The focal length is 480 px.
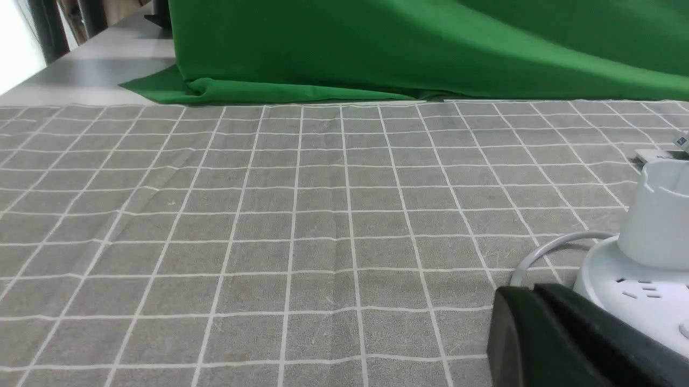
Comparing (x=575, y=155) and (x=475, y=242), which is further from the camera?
(x=575, y=155)

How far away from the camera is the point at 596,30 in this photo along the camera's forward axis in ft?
1.926

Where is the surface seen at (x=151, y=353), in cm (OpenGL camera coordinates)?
(-12.4, -9.8, -31.0)

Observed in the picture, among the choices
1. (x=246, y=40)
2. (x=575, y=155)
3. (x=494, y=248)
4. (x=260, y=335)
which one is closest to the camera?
(x=260, y=335)

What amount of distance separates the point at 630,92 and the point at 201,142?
53.9 centimetres

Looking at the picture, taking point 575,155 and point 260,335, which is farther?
point 575,155

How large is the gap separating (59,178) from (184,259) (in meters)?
0.213

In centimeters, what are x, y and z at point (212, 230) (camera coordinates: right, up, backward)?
(-11.6, -2.7, -41.9)

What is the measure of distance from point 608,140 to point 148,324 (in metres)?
0.499

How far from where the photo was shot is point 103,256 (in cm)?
39.3

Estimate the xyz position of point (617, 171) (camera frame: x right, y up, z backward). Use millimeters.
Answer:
(268, 28, -484)

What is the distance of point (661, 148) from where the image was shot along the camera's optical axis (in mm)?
522

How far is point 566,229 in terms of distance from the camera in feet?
1.334

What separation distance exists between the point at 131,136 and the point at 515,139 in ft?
1.475

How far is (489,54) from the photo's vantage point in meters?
0.601

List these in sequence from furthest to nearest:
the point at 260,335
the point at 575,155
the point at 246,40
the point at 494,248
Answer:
the point at 246,40
the point at 575,155
the point at 494,248
the point at 260,335

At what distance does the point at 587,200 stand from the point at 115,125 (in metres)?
0.544

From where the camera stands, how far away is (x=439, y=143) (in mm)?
549

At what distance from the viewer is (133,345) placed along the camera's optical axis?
31.7 centimetres

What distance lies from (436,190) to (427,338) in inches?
7.26

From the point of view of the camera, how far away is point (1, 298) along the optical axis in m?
0.356

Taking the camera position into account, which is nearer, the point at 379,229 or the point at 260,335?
the point at 260,335

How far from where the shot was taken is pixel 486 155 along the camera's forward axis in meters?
0.521
